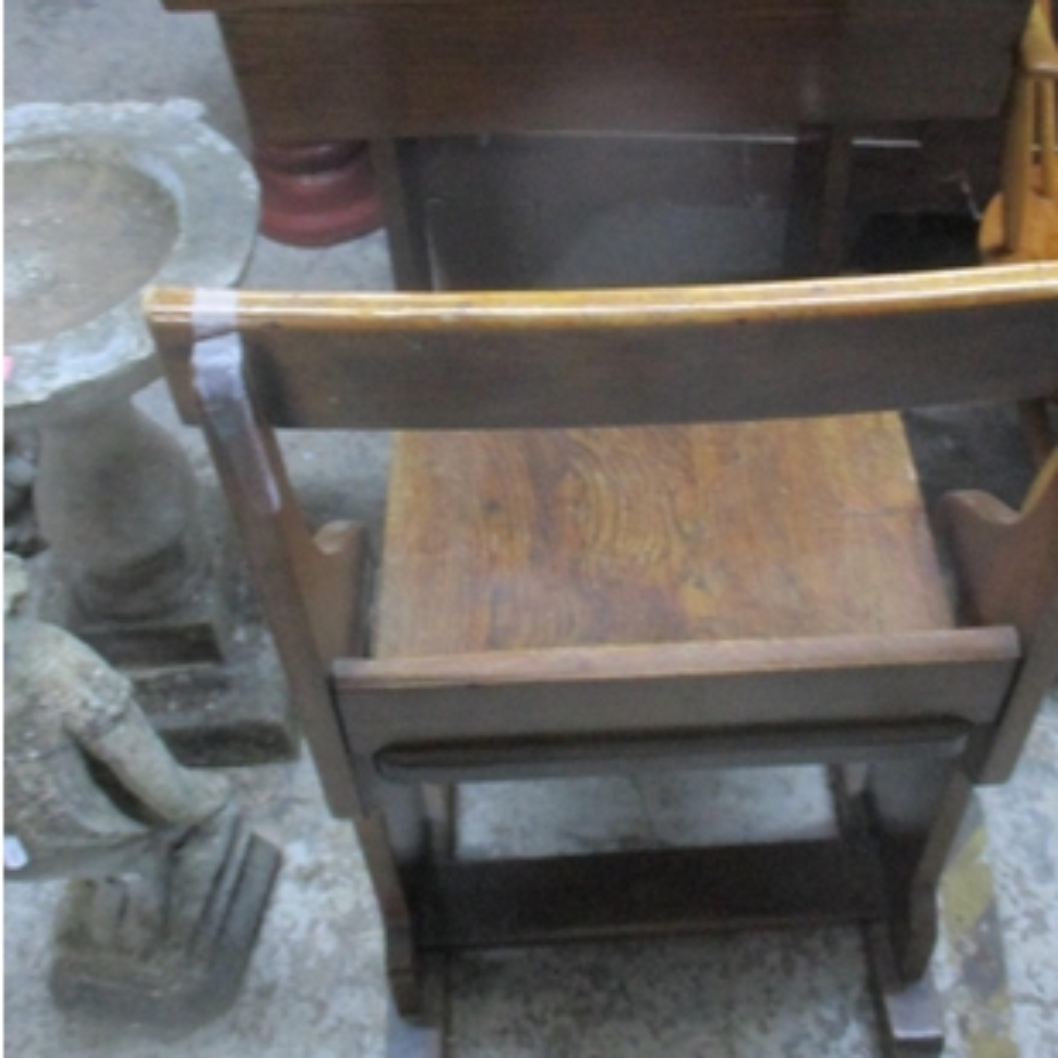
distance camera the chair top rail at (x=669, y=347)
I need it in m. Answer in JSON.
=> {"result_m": 0.83}
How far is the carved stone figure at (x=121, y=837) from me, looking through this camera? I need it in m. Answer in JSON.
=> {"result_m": 1.21}
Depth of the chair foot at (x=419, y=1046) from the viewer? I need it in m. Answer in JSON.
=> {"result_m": 1.33}
